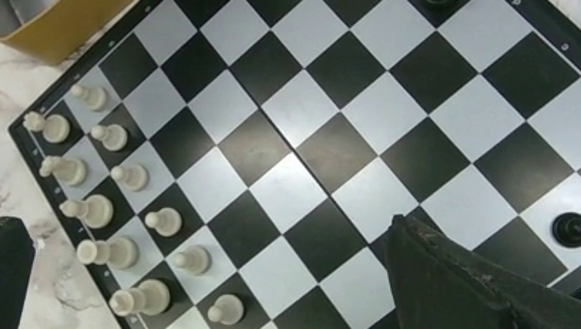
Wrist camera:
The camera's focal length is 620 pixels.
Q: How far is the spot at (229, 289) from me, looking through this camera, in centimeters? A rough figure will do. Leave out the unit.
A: 33
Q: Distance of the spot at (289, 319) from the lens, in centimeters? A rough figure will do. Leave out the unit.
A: 32
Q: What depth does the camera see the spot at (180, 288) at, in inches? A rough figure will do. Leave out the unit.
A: 13
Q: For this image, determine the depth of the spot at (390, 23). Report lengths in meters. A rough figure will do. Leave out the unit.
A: 0.33
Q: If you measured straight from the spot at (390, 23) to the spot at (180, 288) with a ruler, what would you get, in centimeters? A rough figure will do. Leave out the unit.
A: 18
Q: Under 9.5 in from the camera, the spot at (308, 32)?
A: no
